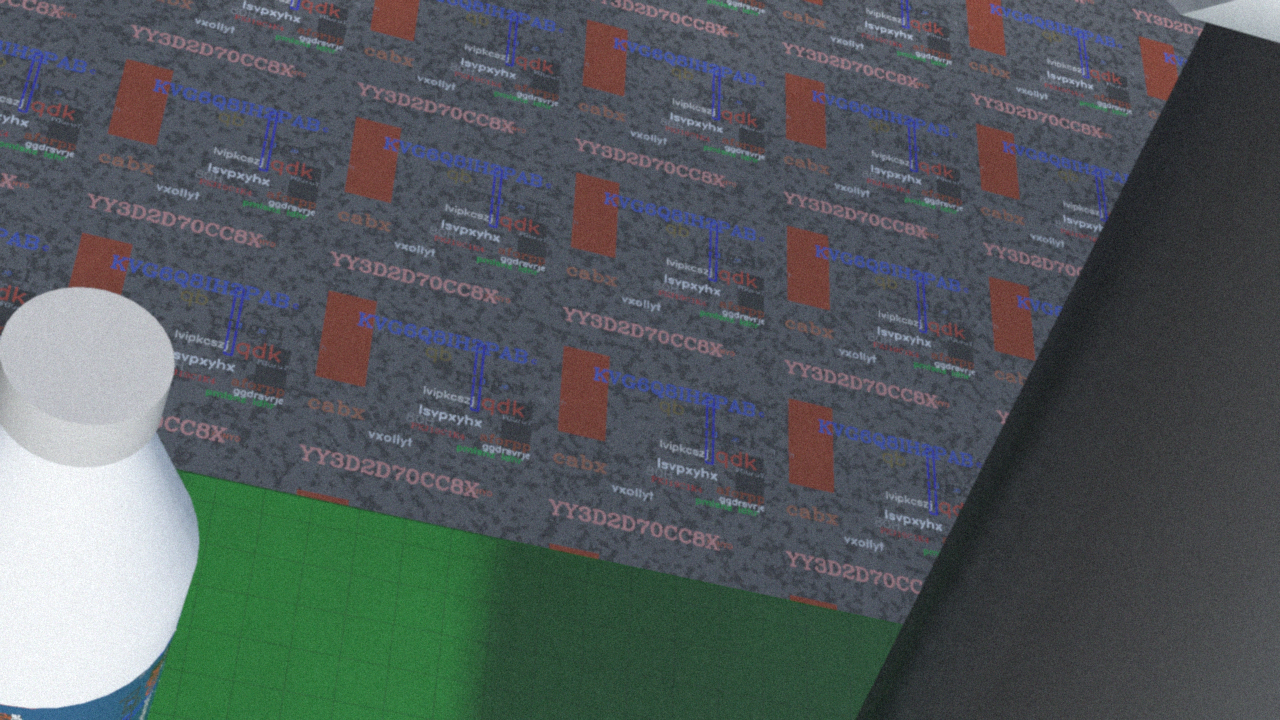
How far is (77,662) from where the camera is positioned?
16.95 inches

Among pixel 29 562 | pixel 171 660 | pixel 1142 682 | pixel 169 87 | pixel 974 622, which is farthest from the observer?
pixel 169 87

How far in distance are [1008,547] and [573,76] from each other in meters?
1.57

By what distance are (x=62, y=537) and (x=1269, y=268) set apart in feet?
0.77

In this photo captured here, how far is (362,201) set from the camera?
1.71 meters

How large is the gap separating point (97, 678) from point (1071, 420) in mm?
219

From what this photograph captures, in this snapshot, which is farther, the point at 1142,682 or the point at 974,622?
the point at 974,622

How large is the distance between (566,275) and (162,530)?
51.13 inches

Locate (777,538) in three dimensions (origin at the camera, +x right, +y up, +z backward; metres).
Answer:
(0.098, -0.127, -1.638)

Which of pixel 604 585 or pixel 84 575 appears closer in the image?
pixel 84 575

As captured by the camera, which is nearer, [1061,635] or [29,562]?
[1061,635]

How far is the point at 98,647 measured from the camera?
1.411 feet

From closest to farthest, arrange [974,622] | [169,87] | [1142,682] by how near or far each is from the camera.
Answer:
[1142,682] < [974,622] < [169,87]

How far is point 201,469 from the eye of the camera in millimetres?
1519

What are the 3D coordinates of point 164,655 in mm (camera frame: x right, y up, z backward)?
(-96, -59, -462)

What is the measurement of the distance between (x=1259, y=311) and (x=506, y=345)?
1.41 metres

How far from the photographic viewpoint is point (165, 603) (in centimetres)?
43.9

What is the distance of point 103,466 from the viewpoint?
40.9cm

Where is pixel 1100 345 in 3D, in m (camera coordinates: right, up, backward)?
(0.059, 0.002, -0.295)

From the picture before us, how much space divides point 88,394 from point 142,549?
0.04 m

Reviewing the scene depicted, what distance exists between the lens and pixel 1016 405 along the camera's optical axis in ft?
1.07

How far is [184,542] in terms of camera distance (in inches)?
17.41

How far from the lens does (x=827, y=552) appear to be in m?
1.65
